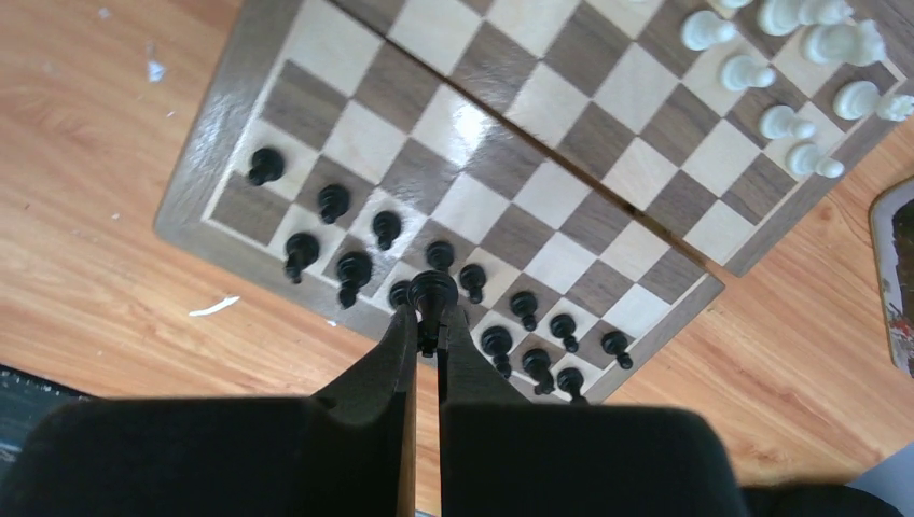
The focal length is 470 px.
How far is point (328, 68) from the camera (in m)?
0.200
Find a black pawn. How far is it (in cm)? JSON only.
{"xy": [267, 164], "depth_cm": 21.0}
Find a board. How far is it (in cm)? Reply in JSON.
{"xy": [321, 96], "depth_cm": 20.5}
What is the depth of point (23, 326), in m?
0.282
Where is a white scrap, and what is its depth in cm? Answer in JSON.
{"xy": [230, 301], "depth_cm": 28.4}
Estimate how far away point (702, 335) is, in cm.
32.4
